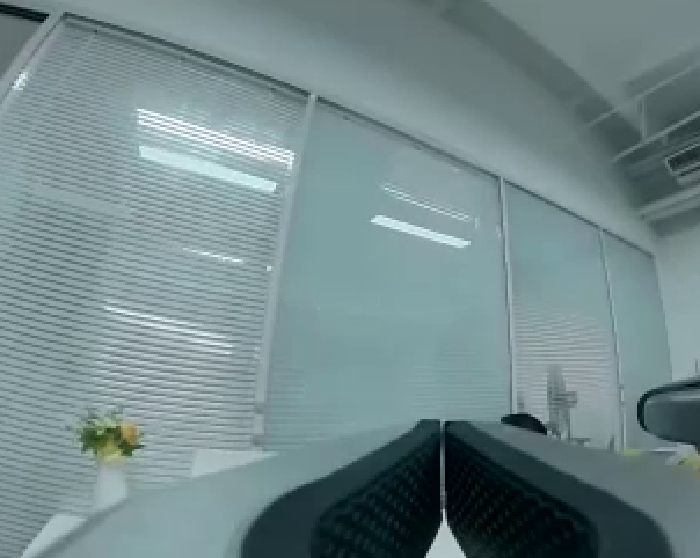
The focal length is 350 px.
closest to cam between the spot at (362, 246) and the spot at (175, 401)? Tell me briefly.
Closer: the spot at (175, 401)

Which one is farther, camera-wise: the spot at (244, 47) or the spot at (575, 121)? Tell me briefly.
The spot at (575, 121) lies farther out.

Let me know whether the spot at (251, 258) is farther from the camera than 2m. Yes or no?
no

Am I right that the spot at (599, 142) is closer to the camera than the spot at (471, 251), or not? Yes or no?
no

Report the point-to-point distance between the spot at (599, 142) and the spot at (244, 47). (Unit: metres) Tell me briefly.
Approximately 2.94m.

